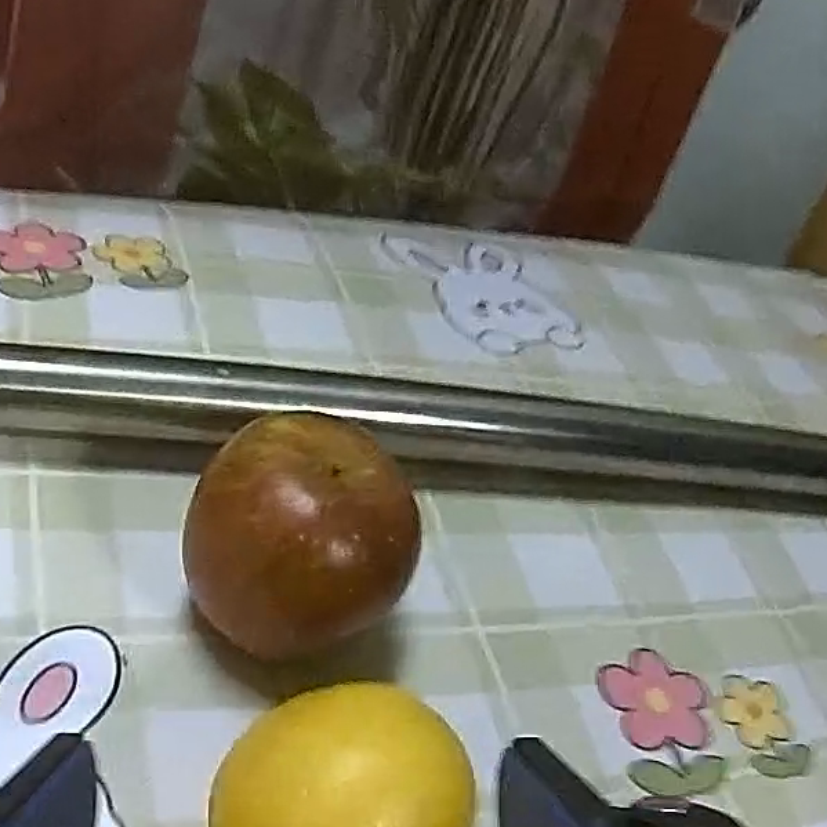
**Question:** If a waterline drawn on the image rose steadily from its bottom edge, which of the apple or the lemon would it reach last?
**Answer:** the apple

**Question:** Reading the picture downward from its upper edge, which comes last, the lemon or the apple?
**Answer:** the lemon

